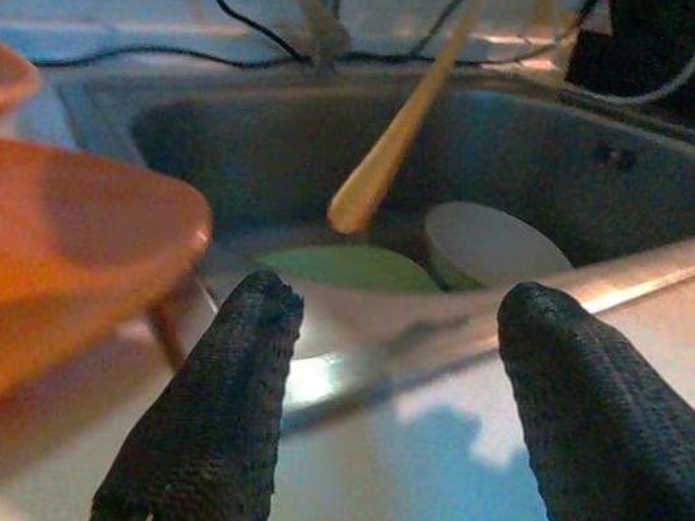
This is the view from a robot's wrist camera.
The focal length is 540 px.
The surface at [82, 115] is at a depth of 0.40 metres.
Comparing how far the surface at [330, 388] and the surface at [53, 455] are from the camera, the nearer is the surface at [53, 455].
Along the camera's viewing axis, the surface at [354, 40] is 0.65 metres out.
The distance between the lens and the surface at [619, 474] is 0.06 metres.
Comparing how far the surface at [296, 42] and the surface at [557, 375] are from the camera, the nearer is the surface at [557, 375].
